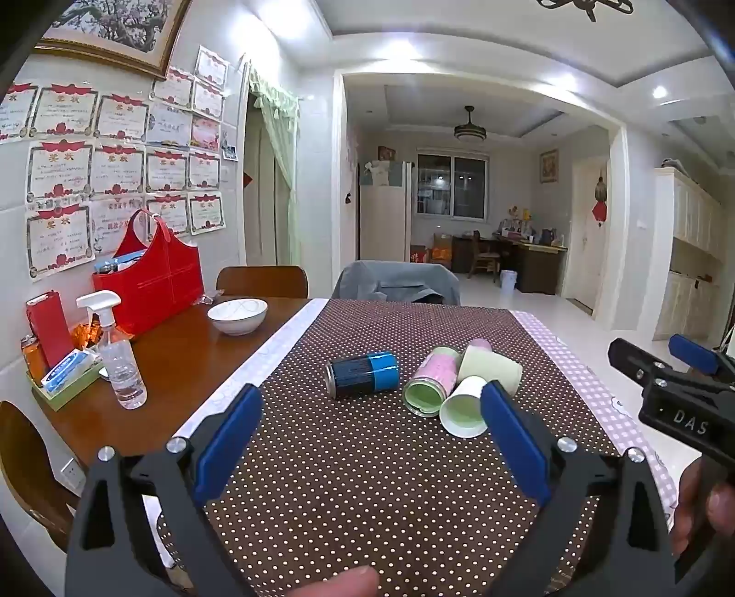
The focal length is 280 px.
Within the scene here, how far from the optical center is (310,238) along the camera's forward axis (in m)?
2.52

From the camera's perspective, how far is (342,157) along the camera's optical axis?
2486 millimetres

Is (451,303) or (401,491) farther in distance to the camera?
(451,303)

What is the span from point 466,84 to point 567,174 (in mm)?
2390

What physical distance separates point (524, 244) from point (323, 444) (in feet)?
13.98

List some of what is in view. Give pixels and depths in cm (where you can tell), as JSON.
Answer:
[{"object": "spray bottle", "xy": [117, 351]}, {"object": "pink cup", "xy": [432, 383], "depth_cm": 39.2}, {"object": "bench", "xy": [193, 340], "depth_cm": 63.6}, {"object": "white cup", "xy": [464, 406], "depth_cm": 36.7}, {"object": "white bowl", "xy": [238, 315]}, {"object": "blue cup", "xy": [362, 374], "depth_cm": 44.2}]

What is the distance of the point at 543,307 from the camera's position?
318.0cm

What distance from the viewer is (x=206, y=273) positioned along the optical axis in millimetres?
1280

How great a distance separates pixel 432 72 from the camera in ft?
6.32

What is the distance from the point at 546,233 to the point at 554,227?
374 millimetres

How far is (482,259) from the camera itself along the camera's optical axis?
4.57 m

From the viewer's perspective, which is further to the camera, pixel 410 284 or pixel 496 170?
pixel 496 170

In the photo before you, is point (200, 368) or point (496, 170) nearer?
point (200, 368)

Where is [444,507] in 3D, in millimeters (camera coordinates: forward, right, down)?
(255, 84, 227)

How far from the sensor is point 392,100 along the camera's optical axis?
3241mm

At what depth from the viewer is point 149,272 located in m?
0.67

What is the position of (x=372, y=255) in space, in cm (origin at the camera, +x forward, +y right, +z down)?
(421.0, 3.8, -78.6)

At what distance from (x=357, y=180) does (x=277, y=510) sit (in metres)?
4.20
